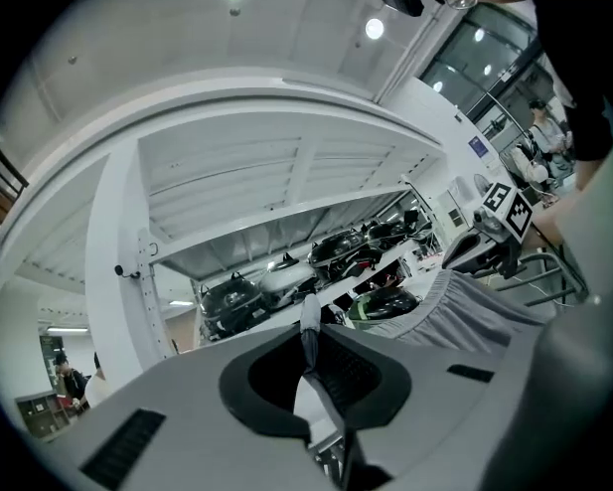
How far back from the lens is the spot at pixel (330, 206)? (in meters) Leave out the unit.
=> 0.827
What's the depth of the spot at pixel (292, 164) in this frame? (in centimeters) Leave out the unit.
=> 179.3
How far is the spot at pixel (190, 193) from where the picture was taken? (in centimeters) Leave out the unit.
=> 137.1
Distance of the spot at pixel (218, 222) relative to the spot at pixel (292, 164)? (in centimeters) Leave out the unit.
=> 136.8
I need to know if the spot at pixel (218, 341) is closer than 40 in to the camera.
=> yes
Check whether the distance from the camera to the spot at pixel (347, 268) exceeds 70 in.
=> no
